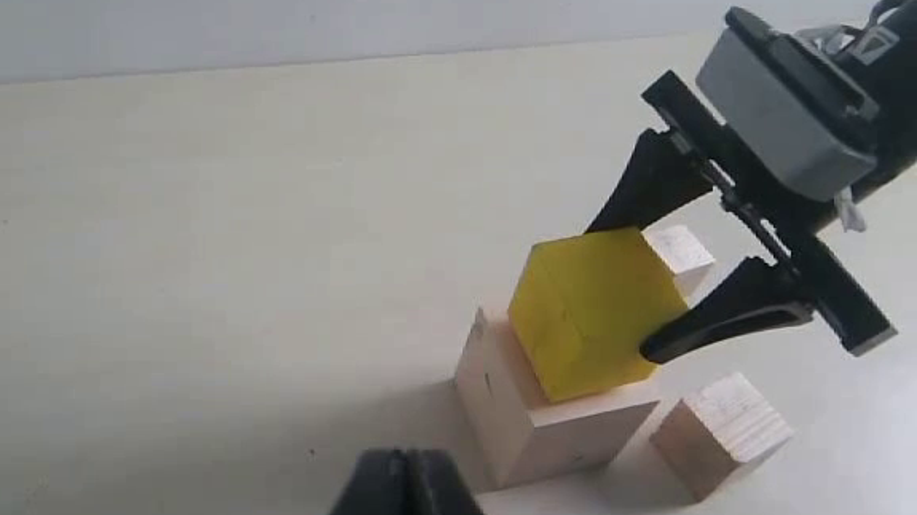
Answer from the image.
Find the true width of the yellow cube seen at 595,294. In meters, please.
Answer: 0.08 m
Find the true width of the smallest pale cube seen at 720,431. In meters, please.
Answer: 0.07 m
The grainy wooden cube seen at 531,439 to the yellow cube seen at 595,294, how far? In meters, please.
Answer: I'd say 0.09 m.
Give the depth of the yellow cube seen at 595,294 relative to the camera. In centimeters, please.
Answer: 38 cm or so.
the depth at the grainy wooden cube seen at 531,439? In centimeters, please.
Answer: The camera is 42 cm from the grainy wooden cube seen at 531,439.
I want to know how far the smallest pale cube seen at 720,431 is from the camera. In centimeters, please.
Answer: It's about 46 cm away.
